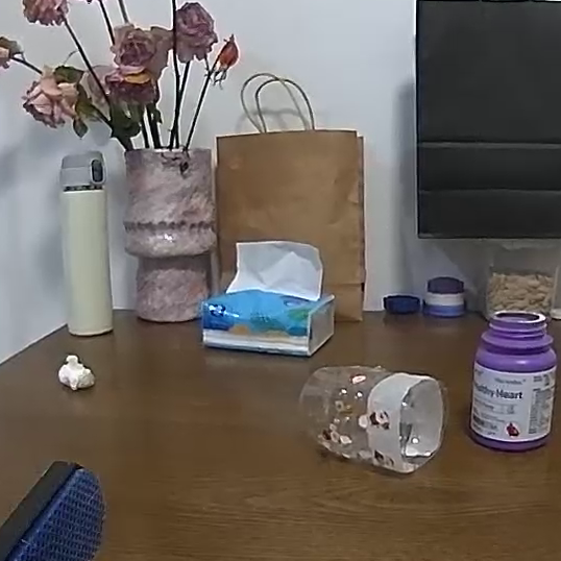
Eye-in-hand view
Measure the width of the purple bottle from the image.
about 6.2 cm
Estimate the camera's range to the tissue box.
about 71.8 cm
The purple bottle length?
about 10.5 cm
